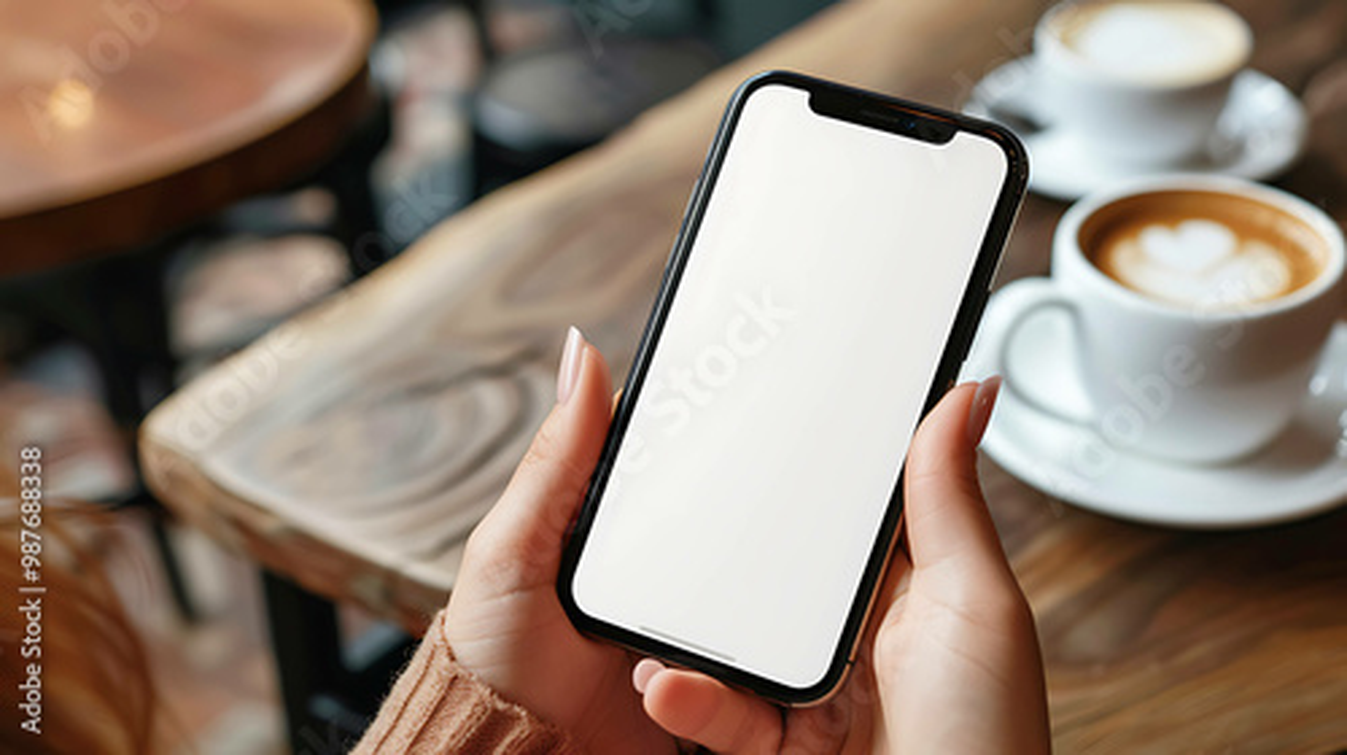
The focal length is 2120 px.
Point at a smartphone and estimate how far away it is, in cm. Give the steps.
Pixel: (790, 381)
Opposite edges: (682, 661), (898, 101)
Apparent size = sqrt((898 - 682)^2 + (661 - 101)^2) = 600 px
True size ≈ 15.5 cm
Distance from the camera = focal length * true size / apparent size = 2120 * 15.5 / 600 = 54.8 cm
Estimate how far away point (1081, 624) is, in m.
0.57
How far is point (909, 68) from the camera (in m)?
0.79
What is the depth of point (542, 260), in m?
0.70
